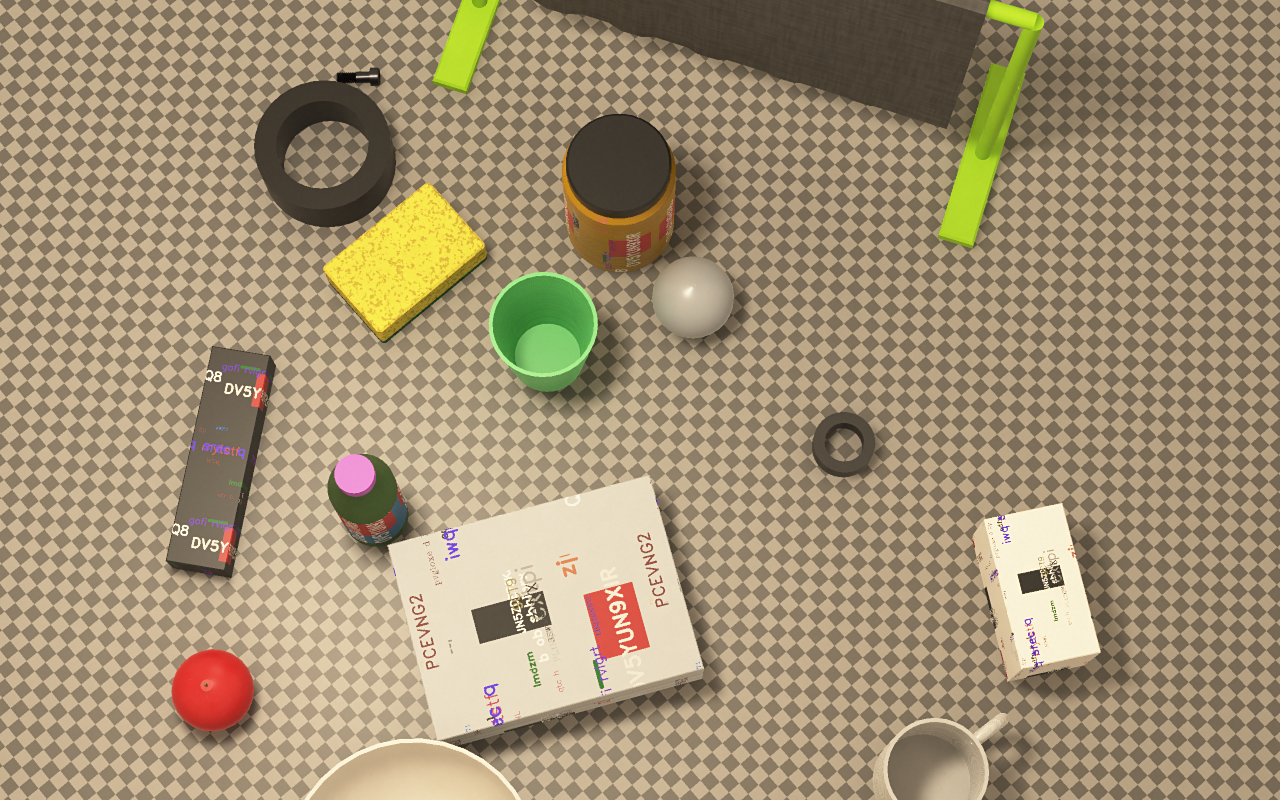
The distance between the lens and the ball at x=693, y=297 is 1.99 metres.
The distance from the camera to the bottle at x=368, y=499 is 1.88 metres.
The distance from the camera to the box at x=1035, y=592 is 1.92 metres.
The distance between the lens and the mug at x=935, y=761 is 1.96 metres.
By my estimate, the surface at x=656, y=562 is 1.94 metres from the camera.
The surface at x=462, y=31 has a depth from the camera of 2.10 metres.
